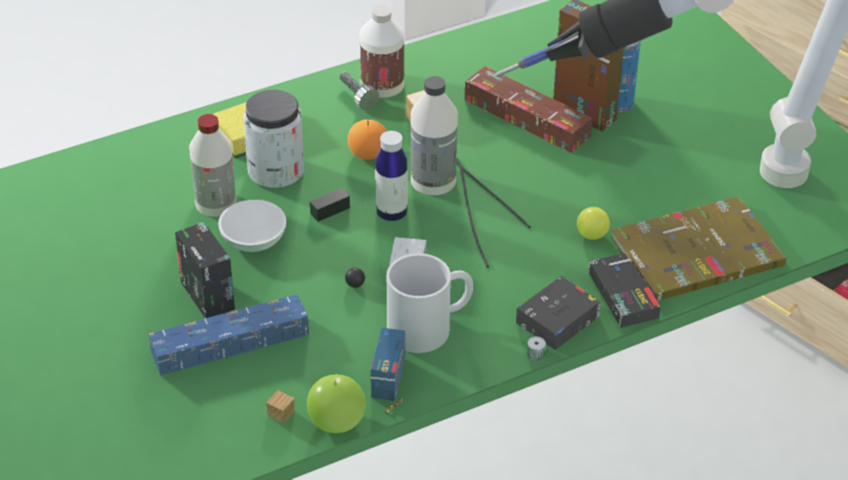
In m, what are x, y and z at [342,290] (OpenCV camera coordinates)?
(-0.113, 0.070, 2.473)

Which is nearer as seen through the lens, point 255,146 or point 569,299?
point 569,299

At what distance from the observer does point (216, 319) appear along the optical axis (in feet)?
7.804

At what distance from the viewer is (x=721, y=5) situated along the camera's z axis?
2.375m

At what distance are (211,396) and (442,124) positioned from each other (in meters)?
0.520

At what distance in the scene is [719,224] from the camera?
8.387ft

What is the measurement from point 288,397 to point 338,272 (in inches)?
10.45

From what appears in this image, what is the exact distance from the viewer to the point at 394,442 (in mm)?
3323

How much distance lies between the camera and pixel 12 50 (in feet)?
13.797

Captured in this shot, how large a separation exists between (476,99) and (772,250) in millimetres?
533

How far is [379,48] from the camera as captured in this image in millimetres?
2726

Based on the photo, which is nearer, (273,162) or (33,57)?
(273,162)

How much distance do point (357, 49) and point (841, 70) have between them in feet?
4.323

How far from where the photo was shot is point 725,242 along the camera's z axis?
99.54 inches

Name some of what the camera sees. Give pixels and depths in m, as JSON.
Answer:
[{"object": "bowl", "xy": [252, 225], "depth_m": 2.564}, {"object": "block", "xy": [330, 204], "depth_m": 2.569}]

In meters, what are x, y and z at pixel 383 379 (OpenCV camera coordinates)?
(-0.052, 0.179, 2.297)

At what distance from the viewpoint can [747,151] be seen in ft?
8.857

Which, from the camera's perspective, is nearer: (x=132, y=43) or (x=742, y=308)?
(x=742, y=308)
